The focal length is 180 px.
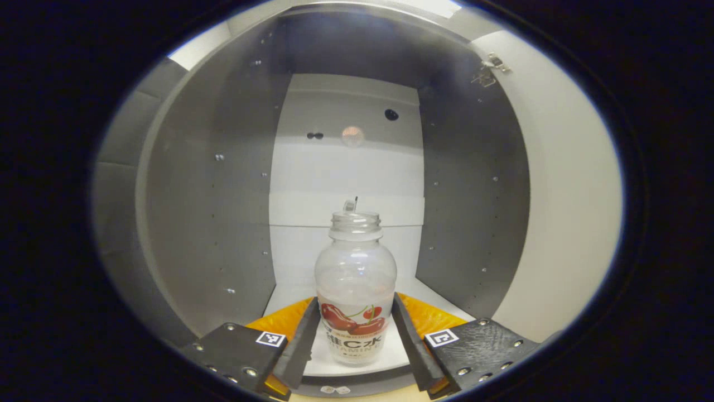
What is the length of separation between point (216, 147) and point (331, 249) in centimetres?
15.8

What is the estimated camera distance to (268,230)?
323 mm

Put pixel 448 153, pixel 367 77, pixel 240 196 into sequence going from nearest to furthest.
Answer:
pixel 240 196 → pixel 448 153 → pixel 367 77

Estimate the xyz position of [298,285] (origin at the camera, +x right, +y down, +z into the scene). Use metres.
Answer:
(-0.129, 0.214, 0.354)

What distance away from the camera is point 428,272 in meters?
0.35

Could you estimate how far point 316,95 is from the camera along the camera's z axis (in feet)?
1.16

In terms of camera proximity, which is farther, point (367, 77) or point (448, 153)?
point (367, 77)

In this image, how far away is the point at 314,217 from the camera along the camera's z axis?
348 mm

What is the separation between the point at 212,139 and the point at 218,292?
17.4cm

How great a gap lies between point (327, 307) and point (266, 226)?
10.41 inches

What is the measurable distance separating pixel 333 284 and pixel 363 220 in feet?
0.17

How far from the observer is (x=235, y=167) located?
0.598ft

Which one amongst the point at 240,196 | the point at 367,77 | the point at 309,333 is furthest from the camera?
the point at 367,77

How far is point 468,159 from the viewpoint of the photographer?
256 millimetres

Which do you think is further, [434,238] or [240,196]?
[434,238]

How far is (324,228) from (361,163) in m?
0.17

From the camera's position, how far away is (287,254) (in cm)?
34.1

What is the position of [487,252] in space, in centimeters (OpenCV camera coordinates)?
(20.3, 8.7, 20.6)

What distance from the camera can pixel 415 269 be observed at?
409mm

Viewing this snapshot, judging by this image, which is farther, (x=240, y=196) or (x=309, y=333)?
(x=240, y=196)

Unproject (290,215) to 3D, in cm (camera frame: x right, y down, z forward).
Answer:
(-12.9, 2.9, 33.9)

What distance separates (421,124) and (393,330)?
51.0 cm

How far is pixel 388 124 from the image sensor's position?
1.287ft
